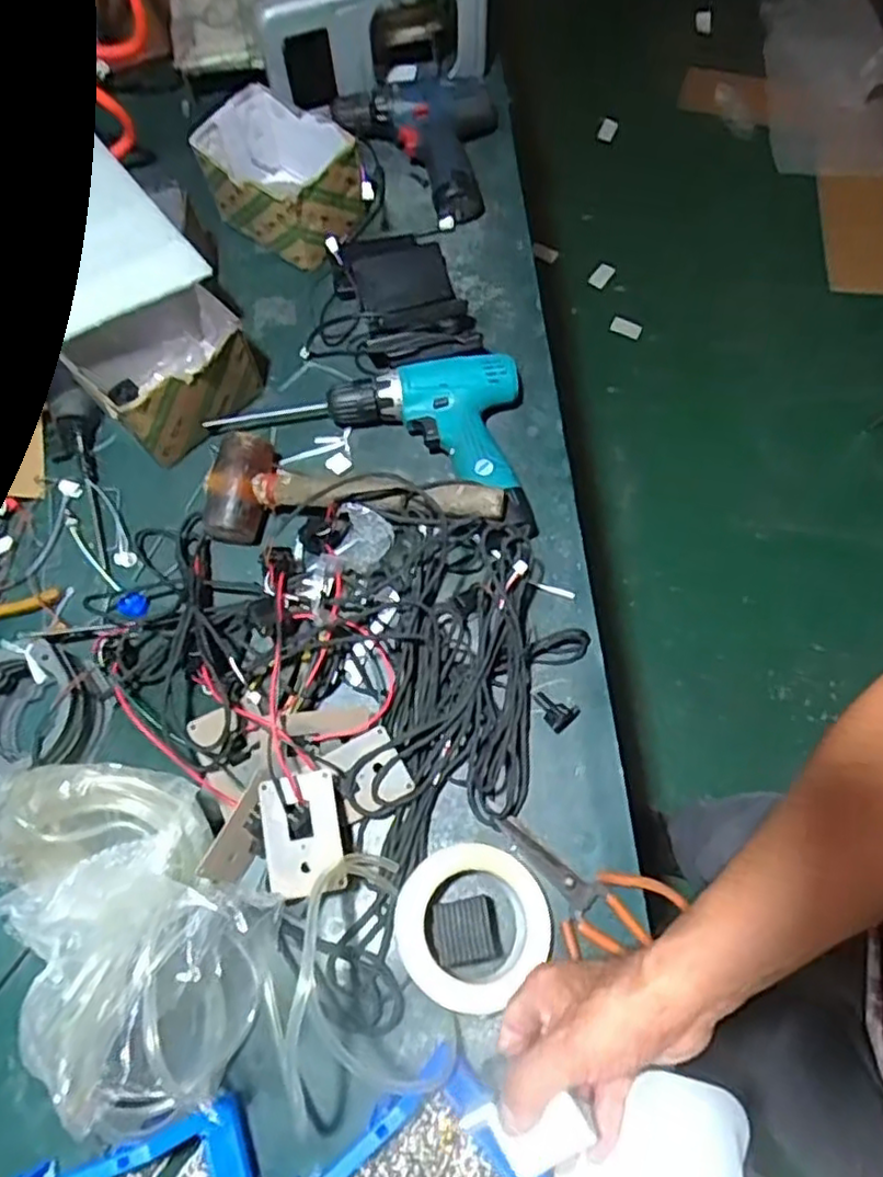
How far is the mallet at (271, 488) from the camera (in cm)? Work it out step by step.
Edge pixels: (205, 491), (504, 493)
Physical span ≈ 27.4 cm
Apparent span = √((504 - 205)² + (493 - 491)²) = 299 px
Focal length ≈ 710 px
Depth = focal length × physical span / apparent span = 710 × 27.4 / 299 = 65.1 cm
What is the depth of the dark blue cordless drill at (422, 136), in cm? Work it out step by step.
Edge pixels: (331, 114), (497, 114)
Physical span ≈ 18.6 cm
Apparent span = 497 - 331 = 166 px
Depth = focal length × physical span / apparent span = 710 × 18.6 / 166 = 79.6 cm
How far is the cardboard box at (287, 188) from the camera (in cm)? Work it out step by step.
Edge pixels: (203, 121), (360, 226)
Physical span ≈ 19.9 cm
Apparent span = √((360 - 203)² + (226 - 121)²) = 189 px
Depth = focal length × physical span / apparent span = 710 × 19.9 / 189 = 74.8 cm
